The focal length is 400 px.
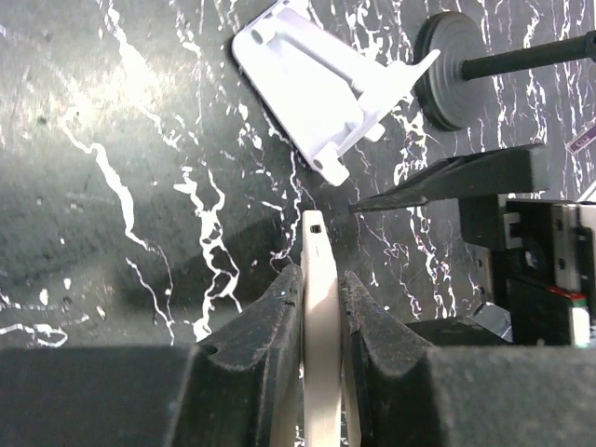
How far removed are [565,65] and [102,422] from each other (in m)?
0.714

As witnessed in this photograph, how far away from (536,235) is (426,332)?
0.094 m

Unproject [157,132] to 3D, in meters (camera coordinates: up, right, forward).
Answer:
(0.052, -0.080, 0.238)

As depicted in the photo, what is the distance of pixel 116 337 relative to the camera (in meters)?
0.235

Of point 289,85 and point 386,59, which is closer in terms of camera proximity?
point 289,85

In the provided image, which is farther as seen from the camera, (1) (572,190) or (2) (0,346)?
(1) (572,190)

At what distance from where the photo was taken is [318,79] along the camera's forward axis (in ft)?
0.950

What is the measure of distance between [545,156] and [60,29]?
0.242m

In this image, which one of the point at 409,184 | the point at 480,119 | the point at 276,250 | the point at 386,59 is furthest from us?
the point at 480,119

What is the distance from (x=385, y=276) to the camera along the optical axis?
366 millimetres

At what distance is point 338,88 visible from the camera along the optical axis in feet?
0.988

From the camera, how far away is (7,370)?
0.034 m

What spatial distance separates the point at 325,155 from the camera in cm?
28.6

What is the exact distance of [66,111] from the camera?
0.690 ft

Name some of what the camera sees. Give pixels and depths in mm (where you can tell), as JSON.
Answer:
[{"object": "white-rimmed phone", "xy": [315, 244]}, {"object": "white phone stand", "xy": [321, 88], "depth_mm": 293}, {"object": "black round-based stand", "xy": [447, 70], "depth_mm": 364}]

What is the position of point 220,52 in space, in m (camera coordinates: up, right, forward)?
(0.106, -0.048, 0.255)

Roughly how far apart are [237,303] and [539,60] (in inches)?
12.20

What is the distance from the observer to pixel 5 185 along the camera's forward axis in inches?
7.83
